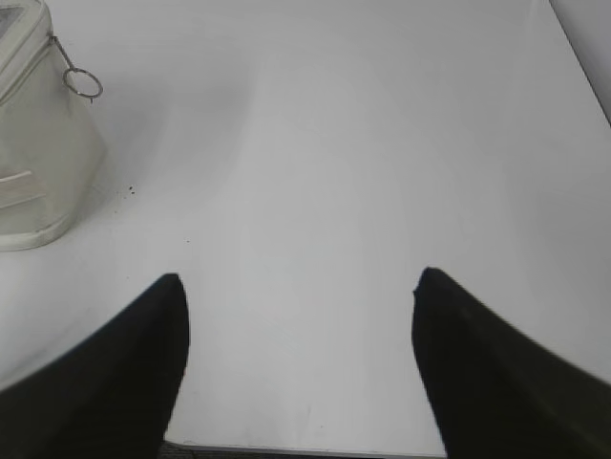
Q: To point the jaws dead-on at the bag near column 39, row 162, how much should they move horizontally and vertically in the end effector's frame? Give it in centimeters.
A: 18.6 cm left, 3.5 cm down
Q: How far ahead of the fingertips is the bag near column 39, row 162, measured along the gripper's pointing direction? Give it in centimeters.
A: about 23.2 cm
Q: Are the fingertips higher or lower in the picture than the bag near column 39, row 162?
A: lower
